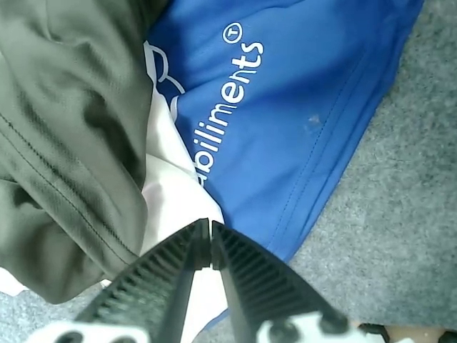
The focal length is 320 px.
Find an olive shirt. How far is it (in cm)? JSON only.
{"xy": [64, 129], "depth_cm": 16.3}
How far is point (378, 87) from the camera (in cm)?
19.1
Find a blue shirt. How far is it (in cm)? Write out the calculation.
Pixel: (286, 108)
Endpoints: (158, 22), (361, 134)
Apparent span = sqrt((361 - 158)^2 + (134 - 22)^2) = 232 px
True span: about 14.2 cm
Distance = focal length * true span / apparent span = 320 * 14.2 / 232 = 19.6 cm
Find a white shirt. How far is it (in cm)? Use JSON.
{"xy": [168, 194], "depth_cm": 21.2}
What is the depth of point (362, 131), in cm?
19.9
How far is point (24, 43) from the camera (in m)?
0.155
